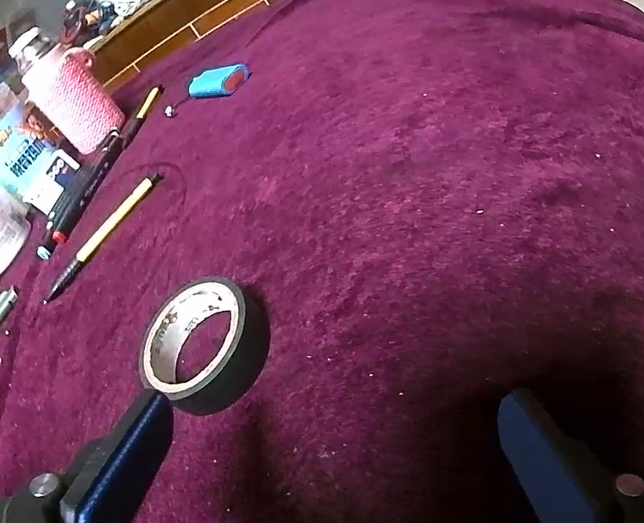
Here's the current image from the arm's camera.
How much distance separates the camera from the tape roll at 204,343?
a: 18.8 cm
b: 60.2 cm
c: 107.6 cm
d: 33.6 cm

a

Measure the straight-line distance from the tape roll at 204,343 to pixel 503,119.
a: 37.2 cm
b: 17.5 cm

b

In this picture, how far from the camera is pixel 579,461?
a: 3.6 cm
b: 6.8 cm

b

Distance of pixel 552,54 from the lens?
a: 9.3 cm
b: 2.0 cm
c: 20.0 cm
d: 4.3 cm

c

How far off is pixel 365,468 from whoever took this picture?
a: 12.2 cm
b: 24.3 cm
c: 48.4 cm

a

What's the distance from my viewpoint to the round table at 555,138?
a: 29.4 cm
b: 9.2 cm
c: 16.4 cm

c

